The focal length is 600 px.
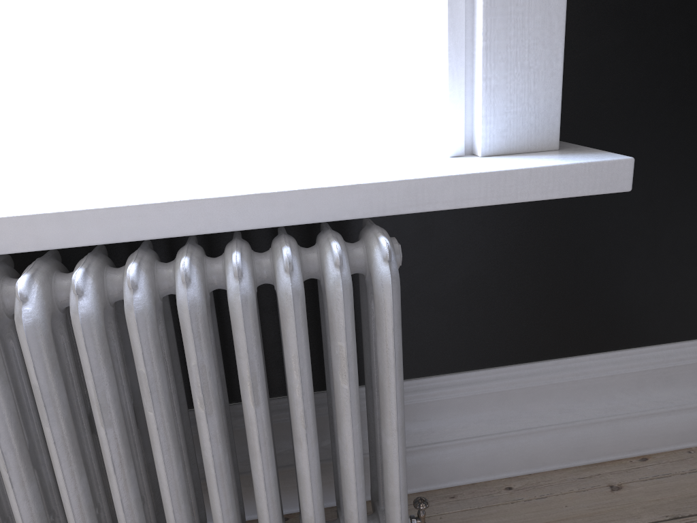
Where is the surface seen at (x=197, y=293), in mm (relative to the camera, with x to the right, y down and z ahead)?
(-257, 33, 1030)

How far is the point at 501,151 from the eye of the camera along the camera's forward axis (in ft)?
4.20

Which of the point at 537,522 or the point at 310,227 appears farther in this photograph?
the point at 537,522

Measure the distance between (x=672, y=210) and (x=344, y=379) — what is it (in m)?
1.01

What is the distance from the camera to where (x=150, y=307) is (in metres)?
1.03

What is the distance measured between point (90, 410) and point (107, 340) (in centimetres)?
22

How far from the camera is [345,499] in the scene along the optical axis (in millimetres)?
1217

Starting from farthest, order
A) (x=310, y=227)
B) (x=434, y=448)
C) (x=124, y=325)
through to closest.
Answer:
(x=434, y=448), (x=310, y=227), (x=124, y=325)

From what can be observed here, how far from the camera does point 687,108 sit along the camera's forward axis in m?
1.47

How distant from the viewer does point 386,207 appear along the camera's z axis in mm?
1112

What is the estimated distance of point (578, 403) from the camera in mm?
1667

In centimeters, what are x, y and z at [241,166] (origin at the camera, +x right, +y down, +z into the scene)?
(-24, -24, 136)

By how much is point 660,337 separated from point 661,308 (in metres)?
0.09

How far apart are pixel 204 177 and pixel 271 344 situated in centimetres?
46

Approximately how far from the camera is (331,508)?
1609 mm

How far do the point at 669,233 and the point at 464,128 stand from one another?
68cm

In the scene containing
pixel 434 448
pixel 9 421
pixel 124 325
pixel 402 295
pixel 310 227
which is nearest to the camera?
pixel 9 421

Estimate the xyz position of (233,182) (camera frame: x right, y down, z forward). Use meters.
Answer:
(-0.22, -0.18, 1.17)

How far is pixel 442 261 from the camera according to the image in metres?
1.49

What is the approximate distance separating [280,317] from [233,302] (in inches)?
3.7

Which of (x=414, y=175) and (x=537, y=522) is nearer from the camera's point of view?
(x=414, y=175)

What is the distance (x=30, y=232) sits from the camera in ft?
3.36

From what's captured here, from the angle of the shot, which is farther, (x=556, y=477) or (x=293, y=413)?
(x=556, y=477)
